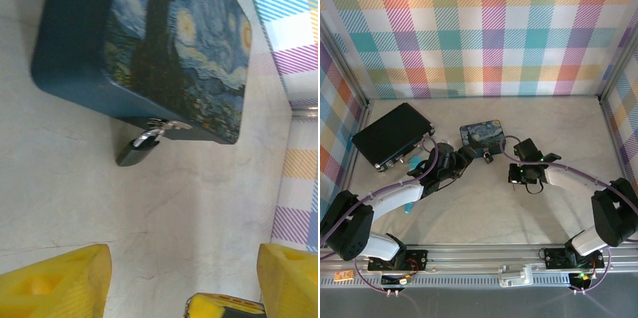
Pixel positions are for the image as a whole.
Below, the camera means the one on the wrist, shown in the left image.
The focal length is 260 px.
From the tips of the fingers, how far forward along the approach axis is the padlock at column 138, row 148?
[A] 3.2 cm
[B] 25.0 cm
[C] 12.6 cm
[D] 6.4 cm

C

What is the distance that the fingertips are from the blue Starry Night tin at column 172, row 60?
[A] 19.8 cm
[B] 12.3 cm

B

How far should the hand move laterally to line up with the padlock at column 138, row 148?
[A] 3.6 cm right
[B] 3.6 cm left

B

